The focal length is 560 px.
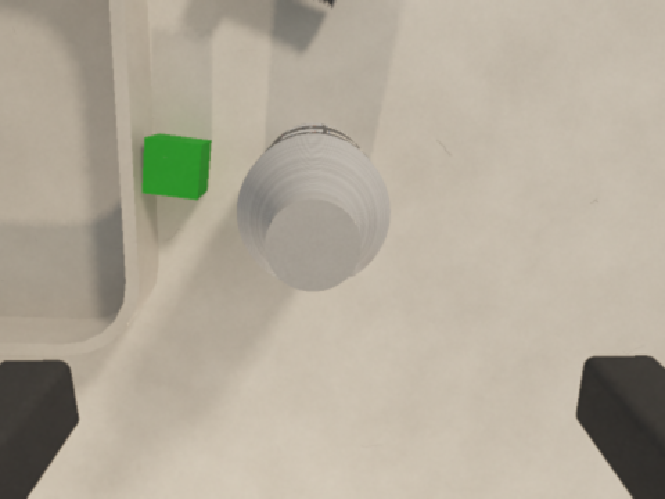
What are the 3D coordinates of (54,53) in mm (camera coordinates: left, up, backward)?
(151, 107, -303)

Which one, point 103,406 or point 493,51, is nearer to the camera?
point 493,51

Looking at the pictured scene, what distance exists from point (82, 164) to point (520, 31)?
25.6 centimetres

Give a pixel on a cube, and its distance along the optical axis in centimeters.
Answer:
(176, 167), 29.4 centimeters

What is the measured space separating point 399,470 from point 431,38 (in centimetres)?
27.6

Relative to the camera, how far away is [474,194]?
1.093 ft

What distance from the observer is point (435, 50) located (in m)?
0.31

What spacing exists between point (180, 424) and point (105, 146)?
0.603ft

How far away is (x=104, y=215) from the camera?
32.7cm

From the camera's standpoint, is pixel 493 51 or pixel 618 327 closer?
pixel 493 51

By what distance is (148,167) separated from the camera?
0.964 ft

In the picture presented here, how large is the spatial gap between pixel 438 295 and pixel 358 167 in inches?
6.42

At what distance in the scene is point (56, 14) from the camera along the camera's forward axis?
0.30 m

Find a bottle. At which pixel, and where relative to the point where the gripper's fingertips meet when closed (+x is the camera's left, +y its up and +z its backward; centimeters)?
(313, 221), offset (0.5, 3.6, -6.5)

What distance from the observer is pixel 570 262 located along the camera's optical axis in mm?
346

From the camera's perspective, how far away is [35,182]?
321 millimetres

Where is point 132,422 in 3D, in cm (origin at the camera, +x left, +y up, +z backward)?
(13.2, -11.3, -36.7)

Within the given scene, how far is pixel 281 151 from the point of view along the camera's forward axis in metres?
0.21

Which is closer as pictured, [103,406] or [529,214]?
[529,214]
